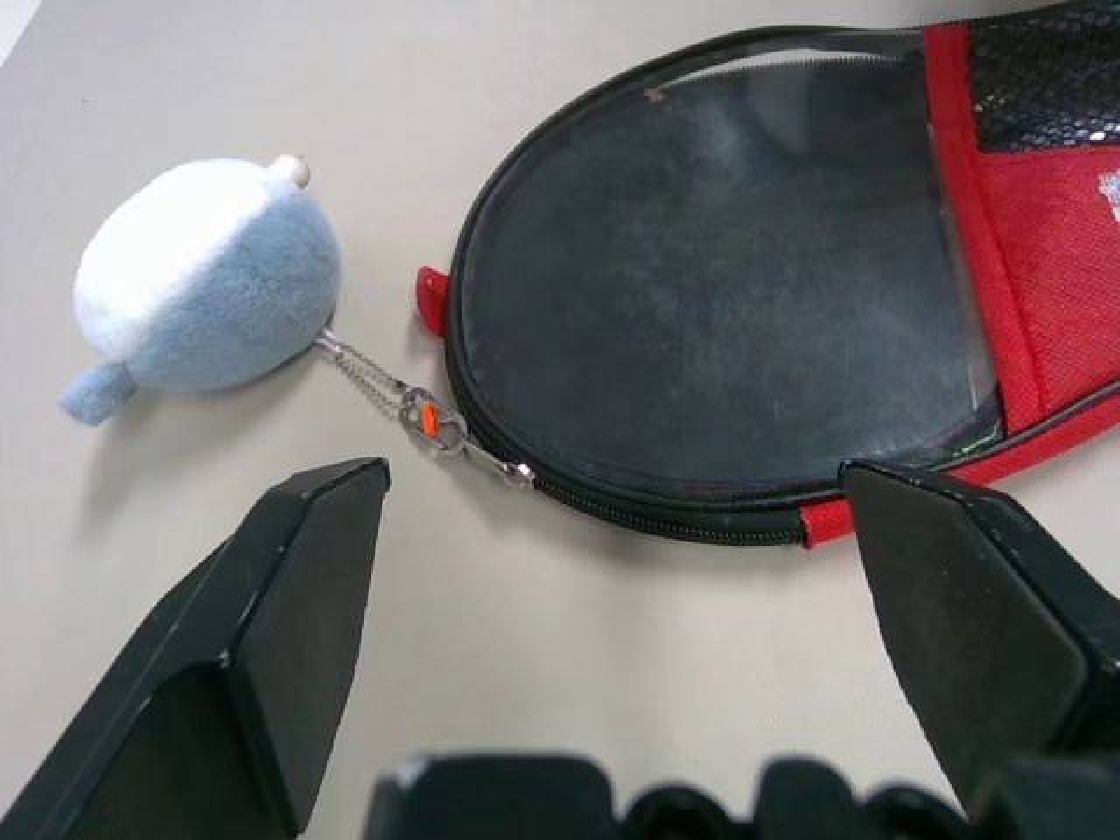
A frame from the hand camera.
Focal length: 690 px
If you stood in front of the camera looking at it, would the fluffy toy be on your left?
no

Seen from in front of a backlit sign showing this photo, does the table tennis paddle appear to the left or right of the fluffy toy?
right

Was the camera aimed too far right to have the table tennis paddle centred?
no

